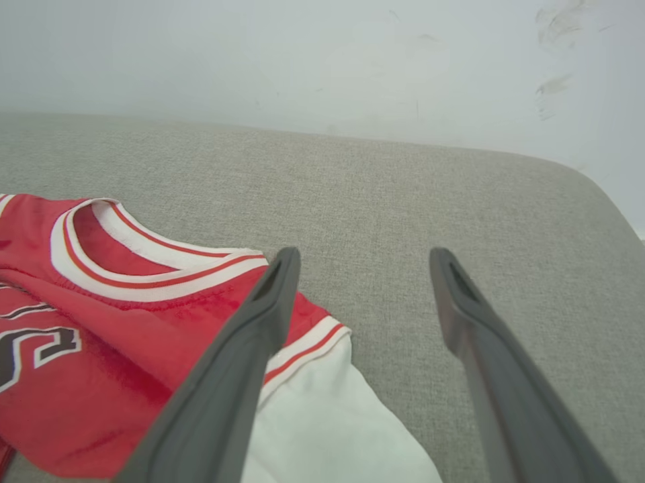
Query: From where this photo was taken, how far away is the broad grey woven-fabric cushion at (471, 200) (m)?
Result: 0.301 m, roughly.
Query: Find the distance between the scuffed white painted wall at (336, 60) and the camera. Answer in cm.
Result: The depth is 50.8 cm.
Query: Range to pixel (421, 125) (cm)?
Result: Pixel (421, 125) sits about 55.6 cm away.
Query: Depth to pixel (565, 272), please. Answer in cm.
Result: 24.4 cm.
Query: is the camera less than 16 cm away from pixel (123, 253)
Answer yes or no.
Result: no
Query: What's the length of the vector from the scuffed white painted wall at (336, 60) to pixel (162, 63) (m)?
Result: Around 0.291 m.
